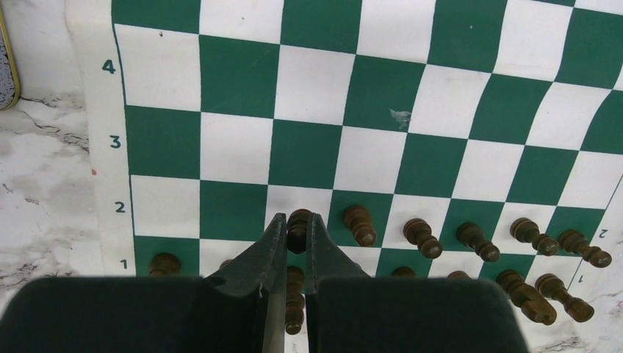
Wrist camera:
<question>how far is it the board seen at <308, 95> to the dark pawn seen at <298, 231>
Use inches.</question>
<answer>about 2.8 in</answer>
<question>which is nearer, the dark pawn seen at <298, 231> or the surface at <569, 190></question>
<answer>the dark pawn seen at <298, 231></answer>
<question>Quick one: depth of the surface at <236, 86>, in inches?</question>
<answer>about 6.3 in</answer>
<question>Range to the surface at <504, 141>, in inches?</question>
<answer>about 7.3 in</answer>
